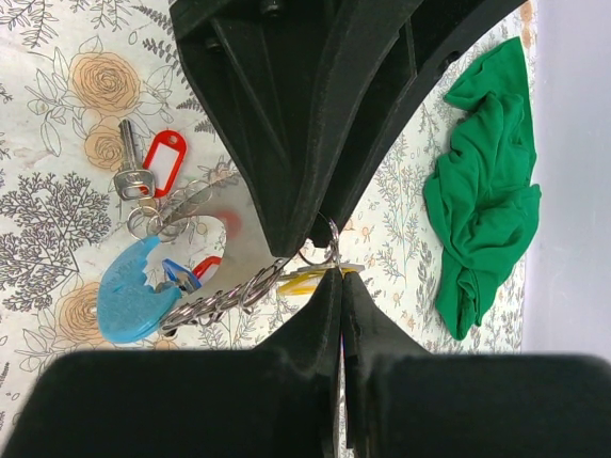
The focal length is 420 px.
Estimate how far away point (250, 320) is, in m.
0.338
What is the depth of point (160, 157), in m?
0.284
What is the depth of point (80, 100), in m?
0.253
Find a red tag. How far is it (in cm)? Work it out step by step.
Position in the image: (164, 157)
Opposite edges: (147, 157), (178, 169)
Size in the image = √((178 - 147)² + (169 - 157)²) = 33 px
Physical size ≈ 2.2 cm
Distance = focal length · physical size / size in the image = 420 · 2.2 / 33 = 28.0 cm
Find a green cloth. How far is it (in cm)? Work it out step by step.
Position in the image: (482, 200)
Opposite edges: (468, 68), (493, 300)
Size in the image = √((493 - 468)² + (300 - 68)²) = 233 px
Physical size ≈ 29.1 cm
Distance = focal length · physical size / size in the image = 420 · 29.1 / 233 = 52.5 cm
